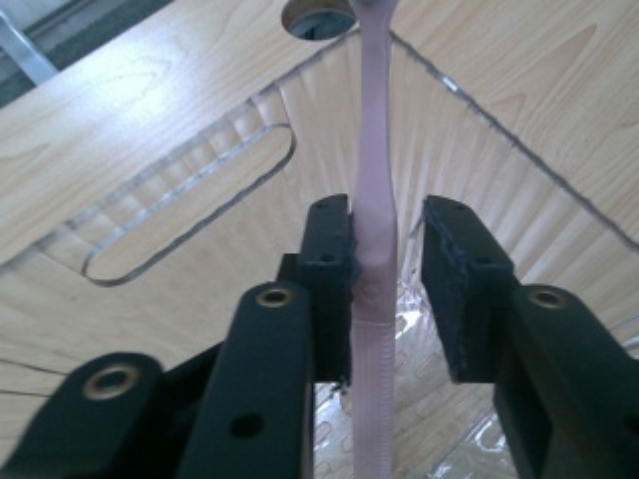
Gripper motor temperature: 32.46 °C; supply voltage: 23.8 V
Going by depth from the camera, is the spot at pixel (356,52) the nearer one relative to the spot at pixel (346,232)? Answer: no
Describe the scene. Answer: A dark two-fingered gripper is positioned around a long, thin pink item with a ridged lower part. Below it is a clear plastic container with an oval slot in its side, resting on a light wood-grain surface. A round hole is visible in that surface near the top.
Depth reading at the pink toothbrush @ (376,188) in cm? Leave out the unit. Answer: 9
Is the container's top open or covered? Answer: Open
Give me the depth of the spot at pixel (484,248). [cm] Leave out the unit. Answer: 8
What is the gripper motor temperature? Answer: The gripper motor temperature is 32.46 °C.
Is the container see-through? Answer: Yes, it's clear.
